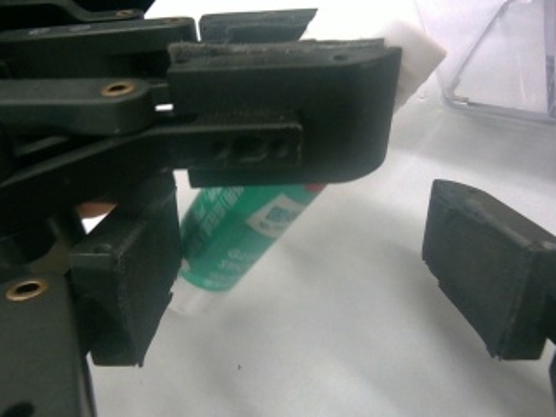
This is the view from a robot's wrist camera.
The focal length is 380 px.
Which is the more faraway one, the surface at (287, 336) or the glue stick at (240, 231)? The surface at (287, 336), it's more distant.
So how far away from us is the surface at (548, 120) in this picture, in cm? About 13.0 cm from the camera.
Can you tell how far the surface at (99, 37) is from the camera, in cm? It's roughly 8.2 cm from the lens.
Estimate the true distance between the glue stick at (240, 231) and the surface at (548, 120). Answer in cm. Roughly 11.6 cm.
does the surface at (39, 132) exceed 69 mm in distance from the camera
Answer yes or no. No.
